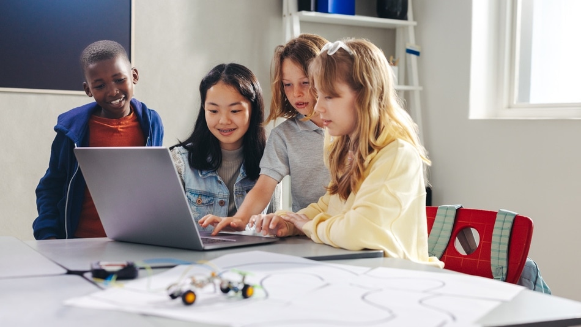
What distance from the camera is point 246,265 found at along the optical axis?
39.4 inches

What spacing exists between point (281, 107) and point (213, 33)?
1.32m

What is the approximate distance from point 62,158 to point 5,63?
1077 millimetres

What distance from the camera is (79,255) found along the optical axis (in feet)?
3.79

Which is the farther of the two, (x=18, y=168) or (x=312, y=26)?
(x=312, y=26)

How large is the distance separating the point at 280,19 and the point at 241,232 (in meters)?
1.88

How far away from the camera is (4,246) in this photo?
4.14 feet

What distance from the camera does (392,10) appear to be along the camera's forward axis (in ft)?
10.5

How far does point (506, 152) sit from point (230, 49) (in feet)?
4.51

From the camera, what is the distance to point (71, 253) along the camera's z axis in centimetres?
117

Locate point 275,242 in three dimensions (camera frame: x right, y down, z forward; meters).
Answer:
(-0.03, 0.17, 1.31)

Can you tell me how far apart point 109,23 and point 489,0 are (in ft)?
5.74

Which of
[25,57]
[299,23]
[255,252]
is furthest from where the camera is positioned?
[299,23]

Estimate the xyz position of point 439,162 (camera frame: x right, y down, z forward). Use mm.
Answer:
(748, -5, 3137)

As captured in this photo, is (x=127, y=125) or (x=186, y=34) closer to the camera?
(x=127, y=125)

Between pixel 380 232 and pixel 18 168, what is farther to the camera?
pixel 18 168

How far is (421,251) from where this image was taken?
129 centimetres

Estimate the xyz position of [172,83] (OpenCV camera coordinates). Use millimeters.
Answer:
(-552, -373, 2914)

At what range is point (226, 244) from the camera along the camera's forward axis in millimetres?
1216

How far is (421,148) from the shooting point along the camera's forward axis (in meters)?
1.37

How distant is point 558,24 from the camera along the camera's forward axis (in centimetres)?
271

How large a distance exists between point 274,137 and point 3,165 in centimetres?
143

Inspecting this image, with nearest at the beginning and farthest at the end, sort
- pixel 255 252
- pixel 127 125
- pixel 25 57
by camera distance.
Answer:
1. pixel 255 252
2. pixel 127 125
3. pixel 25 57
